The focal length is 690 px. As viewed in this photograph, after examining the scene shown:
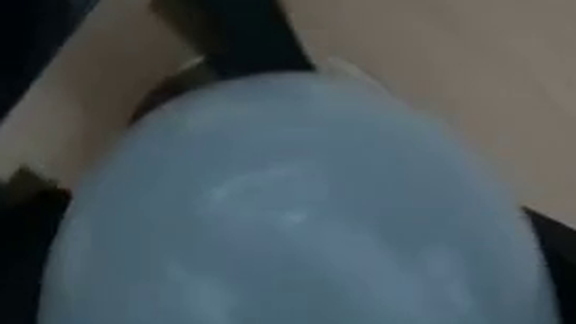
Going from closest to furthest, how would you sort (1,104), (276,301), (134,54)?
(276,301), (1,104), (134,54)

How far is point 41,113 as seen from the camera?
214 millimetres

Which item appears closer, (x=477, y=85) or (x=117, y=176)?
(x=117, y=176)

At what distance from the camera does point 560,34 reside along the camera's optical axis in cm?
21.5

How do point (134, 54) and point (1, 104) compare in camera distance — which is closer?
point (1, 104)

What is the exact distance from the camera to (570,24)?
0.704ft

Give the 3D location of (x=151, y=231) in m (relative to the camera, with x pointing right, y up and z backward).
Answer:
(-0.015, -0.007, -0.074)

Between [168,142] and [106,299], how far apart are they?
1.8cm

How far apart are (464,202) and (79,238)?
44 millimetres

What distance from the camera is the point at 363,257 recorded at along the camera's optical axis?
7.3 cm

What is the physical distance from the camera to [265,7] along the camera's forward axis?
136 mm

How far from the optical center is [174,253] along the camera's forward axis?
7.2 cm

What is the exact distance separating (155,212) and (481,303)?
0.036 meters

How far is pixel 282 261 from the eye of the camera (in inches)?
2.83

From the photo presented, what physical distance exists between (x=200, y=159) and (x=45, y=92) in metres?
0.156

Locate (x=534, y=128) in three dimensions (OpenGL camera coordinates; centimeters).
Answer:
(7.3, 1.1, -21.6)

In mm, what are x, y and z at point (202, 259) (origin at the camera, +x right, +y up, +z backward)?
(-9, -10, -72)

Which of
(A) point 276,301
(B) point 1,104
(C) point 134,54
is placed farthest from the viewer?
(C) point 134,54

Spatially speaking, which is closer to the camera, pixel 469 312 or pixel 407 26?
pixel 469 312

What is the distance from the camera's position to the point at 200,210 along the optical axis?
7.3 cm

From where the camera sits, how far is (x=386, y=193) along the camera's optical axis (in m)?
0.076
